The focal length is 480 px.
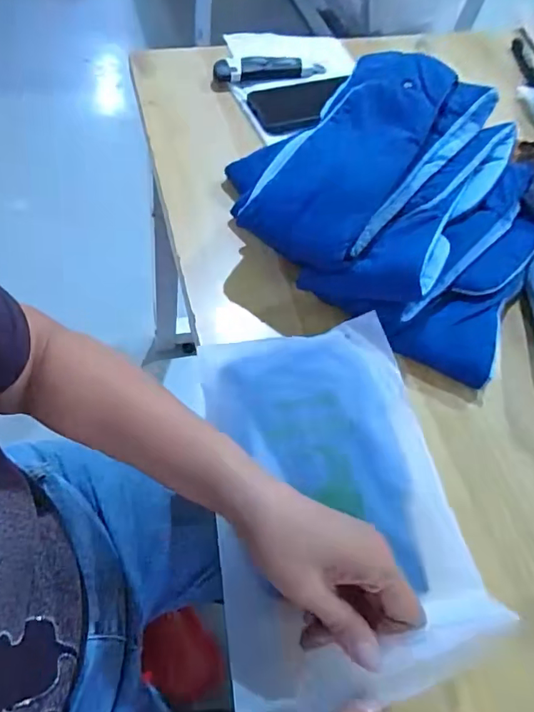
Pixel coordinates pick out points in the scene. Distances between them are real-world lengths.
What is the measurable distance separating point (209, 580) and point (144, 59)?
2.245 ft

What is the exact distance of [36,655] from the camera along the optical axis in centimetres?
26.5

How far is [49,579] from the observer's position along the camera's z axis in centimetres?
31.1

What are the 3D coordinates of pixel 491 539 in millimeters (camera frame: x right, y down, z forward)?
(168, 141, 395)

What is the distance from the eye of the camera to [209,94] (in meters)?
0.64

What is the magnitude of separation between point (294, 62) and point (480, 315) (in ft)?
1.47

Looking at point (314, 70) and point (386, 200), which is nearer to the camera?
point (386, 200)

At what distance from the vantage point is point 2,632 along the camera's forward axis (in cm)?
22.5

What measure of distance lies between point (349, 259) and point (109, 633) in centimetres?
38.3

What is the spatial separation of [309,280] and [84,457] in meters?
0.28

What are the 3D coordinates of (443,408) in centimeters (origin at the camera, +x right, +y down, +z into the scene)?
(14.9, 4.7, 44.6)

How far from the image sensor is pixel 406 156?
459 millimetres

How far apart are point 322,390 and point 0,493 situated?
234 millimetres

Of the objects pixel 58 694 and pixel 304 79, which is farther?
pixel 304 79

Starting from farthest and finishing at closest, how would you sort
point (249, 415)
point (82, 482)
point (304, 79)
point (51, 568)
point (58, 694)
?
point (304, 79)
point (82, 482)
point (249, 415)
point (51, 568)
point (58, 694)

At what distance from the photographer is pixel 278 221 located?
1.581ft

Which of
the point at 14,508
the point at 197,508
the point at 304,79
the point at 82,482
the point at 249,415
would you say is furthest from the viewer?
the point at 304,79

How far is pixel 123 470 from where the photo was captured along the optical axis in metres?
0.47

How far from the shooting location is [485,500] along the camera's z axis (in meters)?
0.41

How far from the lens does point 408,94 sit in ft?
1.54

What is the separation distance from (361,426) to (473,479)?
12.1cm

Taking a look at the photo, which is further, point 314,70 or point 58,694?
point 314,70

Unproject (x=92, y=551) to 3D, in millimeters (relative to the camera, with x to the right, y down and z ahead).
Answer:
(-157, 174, 406)
